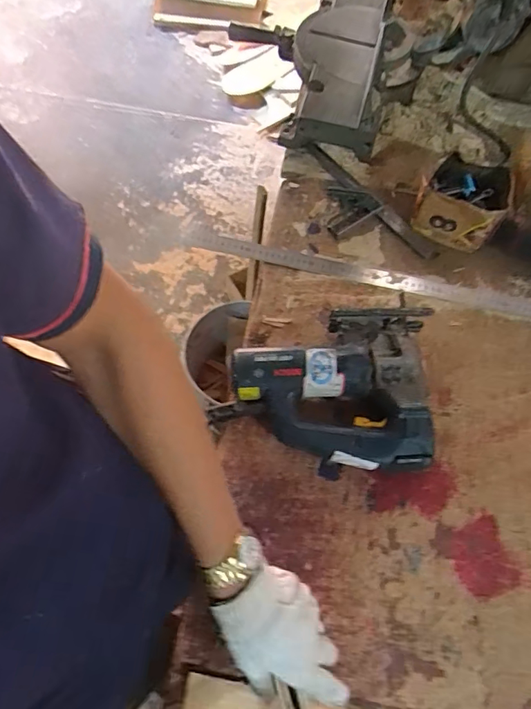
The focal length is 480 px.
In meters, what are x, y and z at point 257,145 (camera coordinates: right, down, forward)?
(-0.028, -0.741, 1.716)

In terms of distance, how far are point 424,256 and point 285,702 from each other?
22.87 inches

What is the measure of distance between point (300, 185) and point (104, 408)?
1.751 feet

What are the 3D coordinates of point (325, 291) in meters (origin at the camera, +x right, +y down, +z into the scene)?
(0.085, -0.090, 0.692)

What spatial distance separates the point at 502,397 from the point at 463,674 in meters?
0.322

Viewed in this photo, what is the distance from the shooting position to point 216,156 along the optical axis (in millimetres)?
1737

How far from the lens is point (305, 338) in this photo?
666 mm

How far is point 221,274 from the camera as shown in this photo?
1517mm

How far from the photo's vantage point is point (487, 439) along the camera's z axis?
0.605 metres

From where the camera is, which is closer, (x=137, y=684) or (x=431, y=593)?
(x=137, y=684)

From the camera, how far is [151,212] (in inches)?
64.64

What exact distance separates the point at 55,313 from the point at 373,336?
406mm

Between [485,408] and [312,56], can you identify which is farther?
[312,56]

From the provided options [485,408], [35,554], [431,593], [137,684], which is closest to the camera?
[35,554]

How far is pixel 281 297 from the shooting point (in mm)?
688

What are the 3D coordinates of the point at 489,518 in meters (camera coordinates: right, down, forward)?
(0.263, 0.192, 0.569)

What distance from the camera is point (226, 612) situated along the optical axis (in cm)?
42.0

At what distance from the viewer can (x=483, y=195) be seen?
2.304 feet

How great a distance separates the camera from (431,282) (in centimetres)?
69.6

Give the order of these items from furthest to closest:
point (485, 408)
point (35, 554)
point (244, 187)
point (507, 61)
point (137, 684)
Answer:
point (244, 187) > point (507, 61) > point (485, 408) > point (137, 684) > point (35, 554)

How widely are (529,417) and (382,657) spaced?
338mm

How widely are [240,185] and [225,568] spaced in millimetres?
1451

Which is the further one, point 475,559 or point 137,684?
point 475,559
